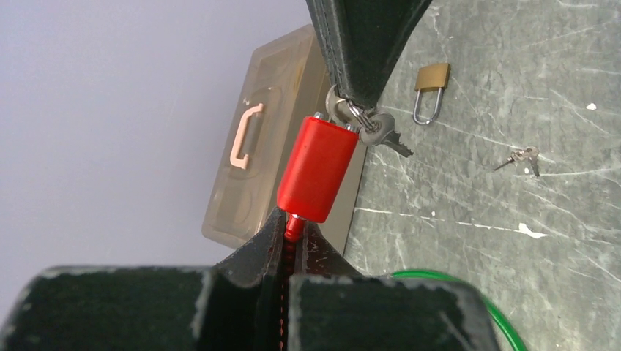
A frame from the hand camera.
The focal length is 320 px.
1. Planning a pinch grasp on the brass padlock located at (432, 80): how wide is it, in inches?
2.0 in
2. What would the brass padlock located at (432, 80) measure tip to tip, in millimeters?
112 mm
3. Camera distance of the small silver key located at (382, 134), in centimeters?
11.8 cm
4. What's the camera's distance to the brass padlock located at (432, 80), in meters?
0.565 m
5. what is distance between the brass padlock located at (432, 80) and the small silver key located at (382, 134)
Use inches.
20.2 in
